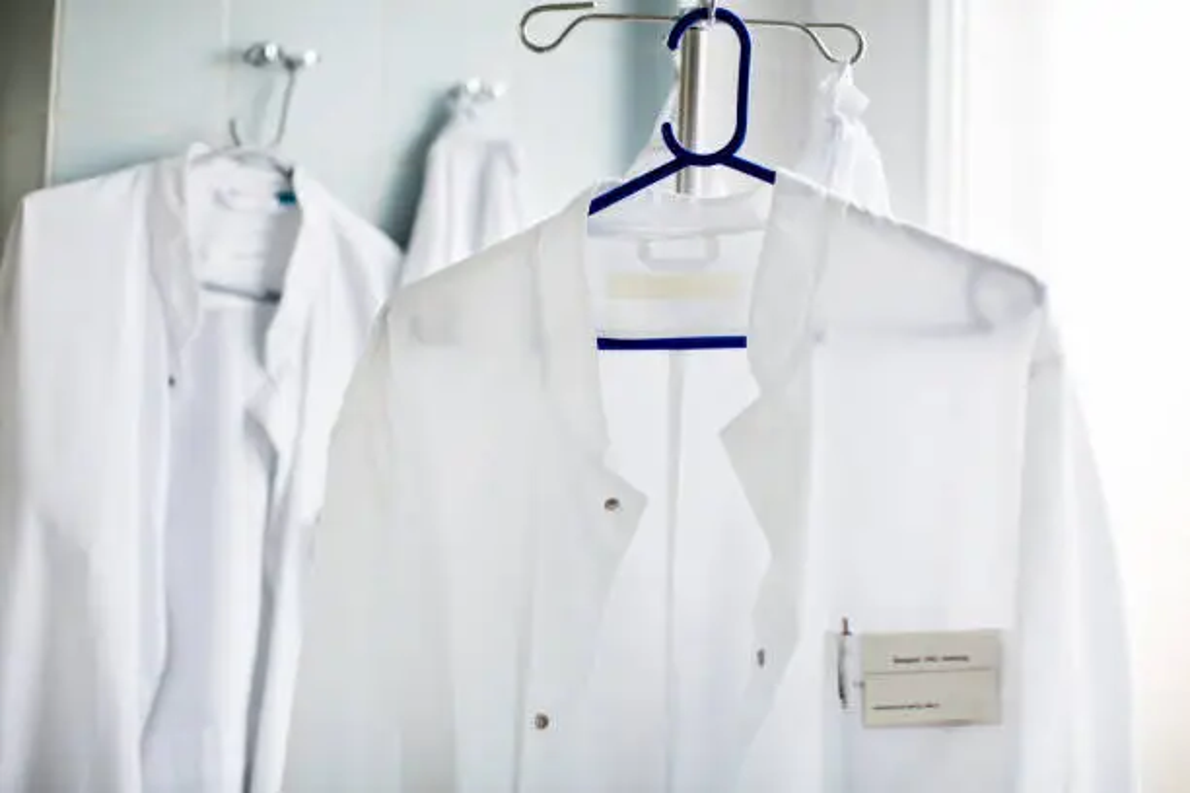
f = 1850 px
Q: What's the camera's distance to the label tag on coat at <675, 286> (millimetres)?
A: 1272 mm
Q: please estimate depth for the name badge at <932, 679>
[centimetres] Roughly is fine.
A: 118 cm
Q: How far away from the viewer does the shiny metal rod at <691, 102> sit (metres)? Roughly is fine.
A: 1.26 m
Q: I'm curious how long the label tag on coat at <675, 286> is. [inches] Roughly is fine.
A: 4 in
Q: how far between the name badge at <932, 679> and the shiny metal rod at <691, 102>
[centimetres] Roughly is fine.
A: 42 cm
